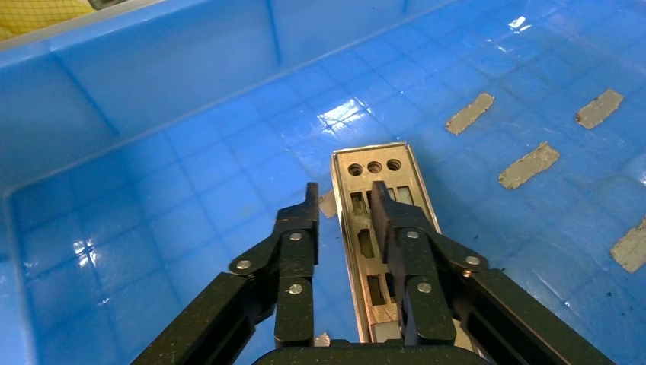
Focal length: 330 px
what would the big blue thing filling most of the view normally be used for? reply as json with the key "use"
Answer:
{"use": "holding or carrying things"}
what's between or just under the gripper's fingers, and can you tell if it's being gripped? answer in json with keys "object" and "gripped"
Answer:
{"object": "a long metallic rectangular piece with round holes and slots", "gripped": "can't tell for sure"}
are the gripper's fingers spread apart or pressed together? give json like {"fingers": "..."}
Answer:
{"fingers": "spread apart"}
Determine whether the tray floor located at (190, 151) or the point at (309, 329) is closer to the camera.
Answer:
Should be the point at (309, 329).
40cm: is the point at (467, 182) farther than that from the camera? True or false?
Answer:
False
